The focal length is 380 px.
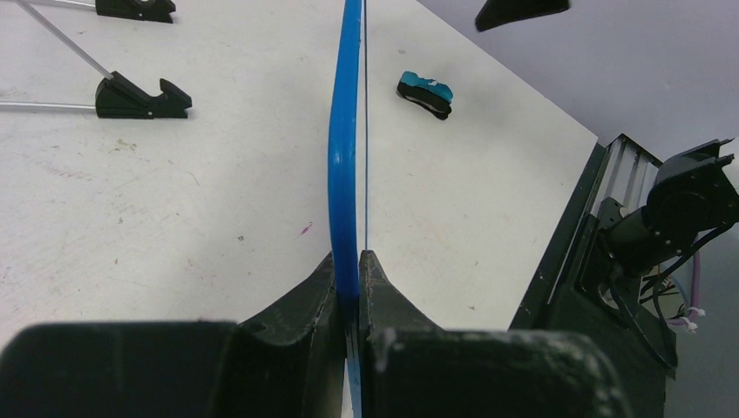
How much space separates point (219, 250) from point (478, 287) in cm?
23.6

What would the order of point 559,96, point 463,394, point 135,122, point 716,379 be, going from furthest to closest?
point 559,96 → point 716,379 → point 135,122 → point 463,394

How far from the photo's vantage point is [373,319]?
81 mm

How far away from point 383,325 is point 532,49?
28.32 inches

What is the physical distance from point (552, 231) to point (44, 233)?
1.588ft

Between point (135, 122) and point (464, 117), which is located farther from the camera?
point (464, 117)

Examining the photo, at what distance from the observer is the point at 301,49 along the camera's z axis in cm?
47.7

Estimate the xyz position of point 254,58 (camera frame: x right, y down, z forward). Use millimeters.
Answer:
(-130, -180, 435)

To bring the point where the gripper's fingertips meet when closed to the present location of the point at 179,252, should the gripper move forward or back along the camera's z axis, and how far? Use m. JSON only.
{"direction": "forward", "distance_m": 0.130}

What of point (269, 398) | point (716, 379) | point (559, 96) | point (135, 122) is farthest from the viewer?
point (559, 96)

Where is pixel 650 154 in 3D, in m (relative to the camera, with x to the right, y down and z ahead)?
(0.491, -0.103, 0.646)

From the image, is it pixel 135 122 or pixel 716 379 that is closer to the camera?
pixel 135 122

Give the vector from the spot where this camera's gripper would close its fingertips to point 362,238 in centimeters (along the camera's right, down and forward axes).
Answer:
(0.0, 0.5, 19.7)

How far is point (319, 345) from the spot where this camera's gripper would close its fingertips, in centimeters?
7.6

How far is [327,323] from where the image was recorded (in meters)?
0.085

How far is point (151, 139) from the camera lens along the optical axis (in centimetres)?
32.5

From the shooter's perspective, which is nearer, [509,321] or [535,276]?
[509,321]

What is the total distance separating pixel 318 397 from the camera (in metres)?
0.073

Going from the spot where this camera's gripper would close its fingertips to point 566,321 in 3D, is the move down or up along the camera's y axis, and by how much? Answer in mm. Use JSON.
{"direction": "down", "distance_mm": 91}

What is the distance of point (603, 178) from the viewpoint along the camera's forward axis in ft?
1.838

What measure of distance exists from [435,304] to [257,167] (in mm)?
203

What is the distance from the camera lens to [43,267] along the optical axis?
243mm

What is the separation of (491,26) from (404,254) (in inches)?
9.34

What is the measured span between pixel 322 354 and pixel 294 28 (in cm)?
51.2

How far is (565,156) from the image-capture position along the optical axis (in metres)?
0.560

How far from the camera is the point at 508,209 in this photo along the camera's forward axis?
44.3cm

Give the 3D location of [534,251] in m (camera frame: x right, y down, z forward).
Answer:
(0.186, 0.042, 0.418)
